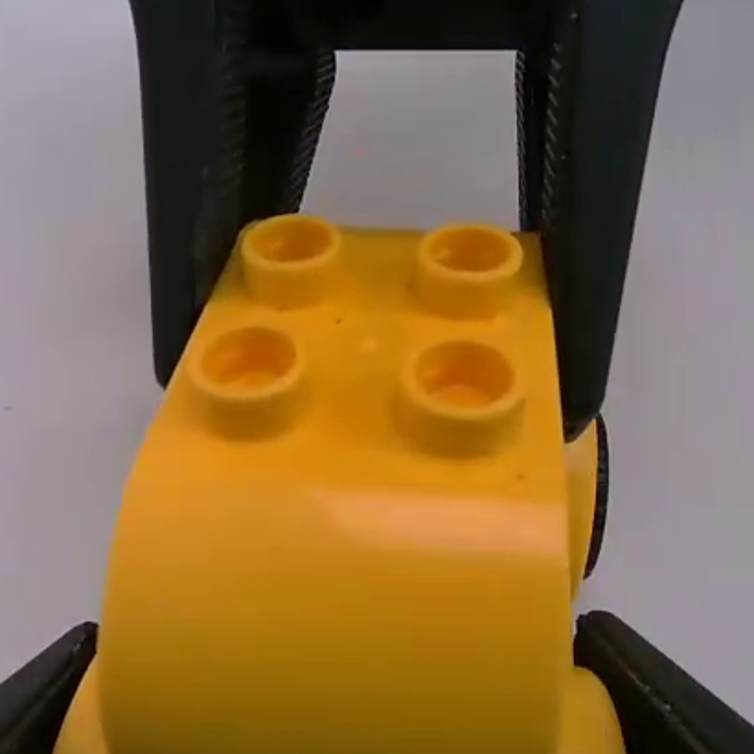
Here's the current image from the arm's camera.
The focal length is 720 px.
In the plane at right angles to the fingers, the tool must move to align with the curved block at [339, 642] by 0.0 inches left and 1.3 inches up.
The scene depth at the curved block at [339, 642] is 2.1 inches.
